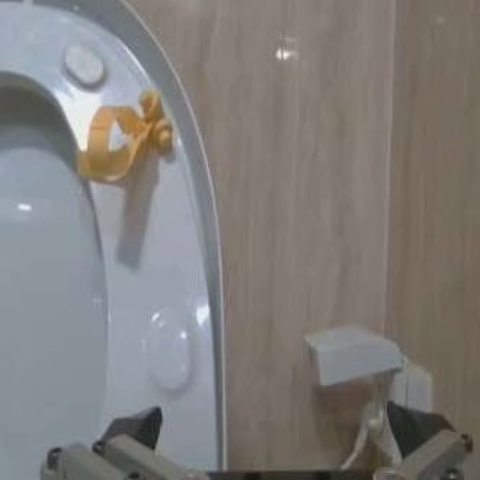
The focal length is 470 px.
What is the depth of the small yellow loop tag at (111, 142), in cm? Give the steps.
Real size ≈ 7.3 cm
Edges: (77, 156), (168, 120)
Size in pixels = sqrt((168 - 77)^2 + (156 - 120)^2) = 98 px
Depth = focal length * real size / size in pixels = 470 * 7.3 / 98 = 35.0 cm
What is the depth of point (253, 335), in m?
0.673
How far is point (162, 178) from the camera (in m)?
0.386
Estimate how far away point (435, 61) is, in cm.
70.9
